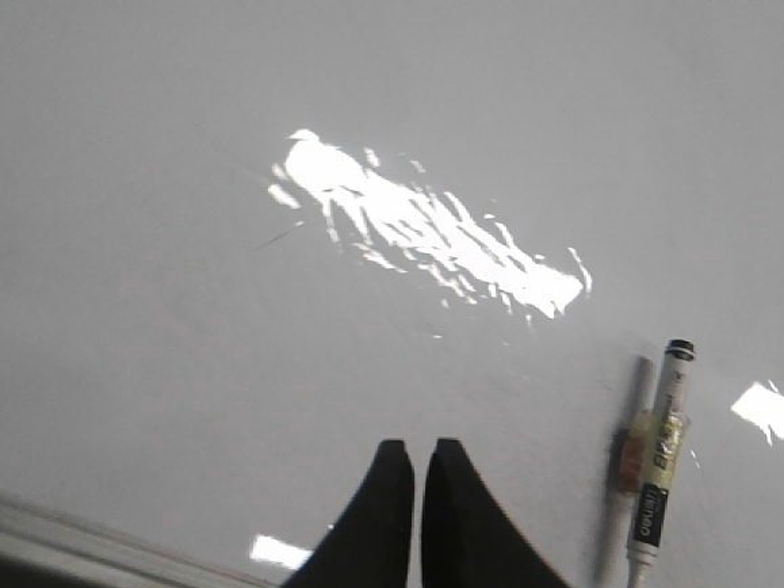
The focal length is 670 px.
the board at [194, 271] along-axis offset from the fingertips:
6.3 in
